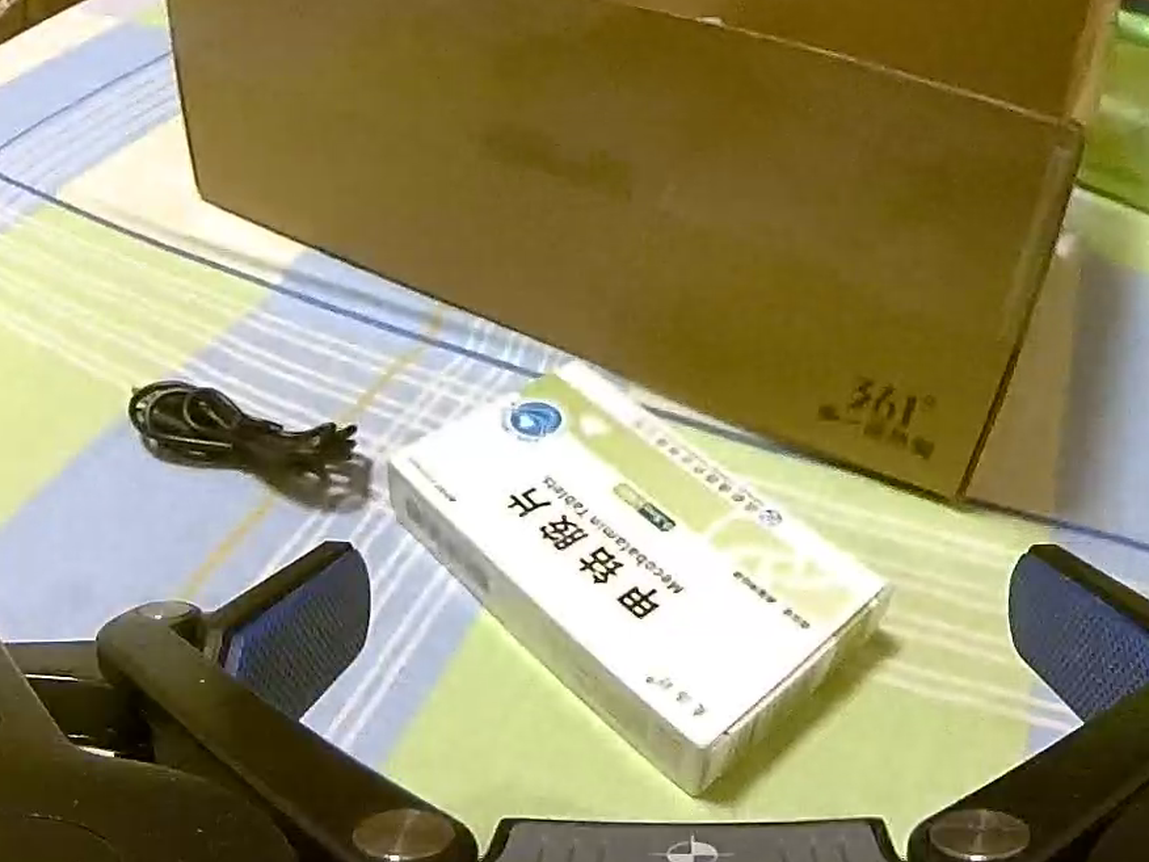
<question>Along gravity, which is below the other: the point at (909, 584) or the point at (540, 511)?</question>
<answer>point at (909, 584)</answer>
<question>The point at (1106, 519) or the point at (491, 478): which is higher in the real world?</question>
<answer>point at (491, 478)</answer>
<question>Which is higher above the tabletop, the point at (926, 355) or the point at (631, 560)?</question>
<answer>point at (926, 355)</answer>
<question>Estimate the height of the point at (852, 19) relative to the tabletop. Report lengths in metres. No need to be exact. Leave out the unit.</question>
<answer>0.07</answer>
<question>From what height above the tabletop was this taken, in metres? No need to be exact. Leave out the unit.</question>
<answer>0.22</answer>
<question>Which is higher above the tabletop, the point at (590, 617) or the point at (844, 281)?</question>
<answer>point at (844, 281)</answer>
